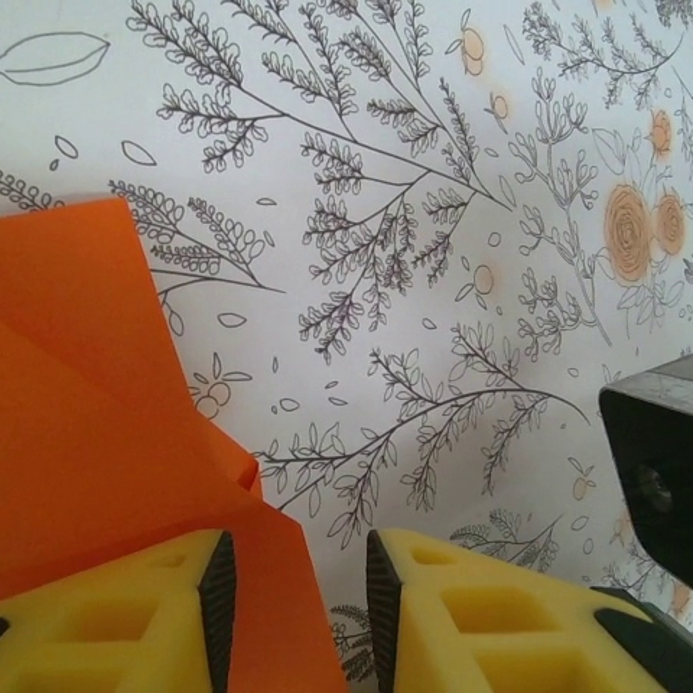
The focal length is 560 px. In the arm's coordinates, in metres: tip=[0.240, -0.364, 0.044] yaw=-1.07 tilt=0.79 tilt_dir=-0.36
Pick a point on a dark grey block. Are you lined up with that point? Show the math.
Dark grey block: at (690, 477)
Going straight down, the gripper lands at: (268, 539)
Error right in the picture ≈ 0.058 m
Error up in the picture ≈ 0.010 m
Picture right, in the arm's axes = (cos(yaw), sin(yaw)) = (cos(-1.07), sin(-1.07)) = (0.480, -0.877)
Picture up, in the arm's axes = (-sin(yaw), cos(yaw)) = (0.877, 0.480)
Move = error right × picture right + error up × picture up = 0.058 × (0.480, -0.877) + 0.010 × (0.877, 0.480) = (0.037, -0.046) m
New position = tip + move = (0.240, -0.364) + (0.037, -0.046) = (0.277, -0.410) m
Distance to move = √(0.037² + (-0.046)²) = 0.059 m
Lined up (within 0.02 m)? 0.059 ≥ 0.02, so no
